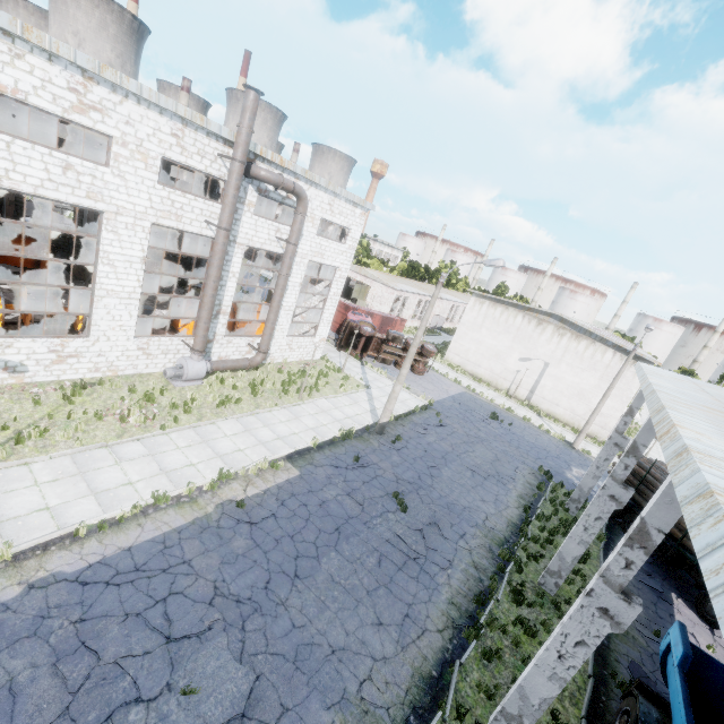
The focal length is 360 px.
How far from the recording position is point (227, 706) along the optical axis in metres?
7.12

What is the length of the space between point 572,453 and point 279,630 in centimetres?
2560

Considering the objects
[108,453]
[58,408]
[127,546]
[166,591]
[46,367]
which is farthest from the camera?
[46,367]

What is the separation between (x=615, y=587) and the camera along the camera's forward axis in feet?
22.1

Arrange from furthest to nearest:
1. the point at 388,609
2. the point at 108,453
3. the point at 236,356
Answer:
the point at 236,356 → the point at 108,453 → the point at 388,609

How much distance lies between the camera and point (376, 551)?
12.1m

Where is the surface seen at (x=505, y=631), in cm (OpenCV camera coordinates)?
(427, 804, 1079)

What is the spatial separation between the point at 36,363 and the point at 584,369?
121 feet

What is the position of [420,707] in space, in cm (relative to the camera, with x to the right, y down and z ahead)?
(134, 793, 830)

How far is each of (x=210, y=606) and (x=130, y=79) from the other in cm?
1612

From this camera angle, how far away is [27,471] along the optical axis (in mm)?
10422

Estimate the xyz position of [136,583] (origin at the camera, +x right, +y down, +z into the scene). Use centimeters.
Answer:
(-541, 530, 868)

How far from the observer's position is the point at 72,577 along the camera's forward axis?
8.34m

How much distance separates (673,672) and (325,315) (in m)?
22.2

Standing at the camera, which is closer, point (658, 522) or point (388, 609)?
point (658, 522)

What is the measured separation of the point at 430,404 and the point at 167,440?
57.4 feet

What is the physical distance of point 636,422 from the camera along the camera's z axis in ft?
141

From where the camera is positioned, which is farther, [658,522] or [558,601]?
[558,601]

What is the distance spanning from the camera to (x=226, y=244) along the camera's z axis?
16109 mm

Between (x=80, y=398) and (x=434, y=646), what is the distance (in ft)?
49.0

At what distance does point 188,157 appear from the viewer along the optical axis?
1453 cm

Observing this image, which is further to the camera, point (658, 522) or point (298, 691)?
point (298, 691)

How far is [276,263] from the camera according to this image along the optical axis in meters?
28.9
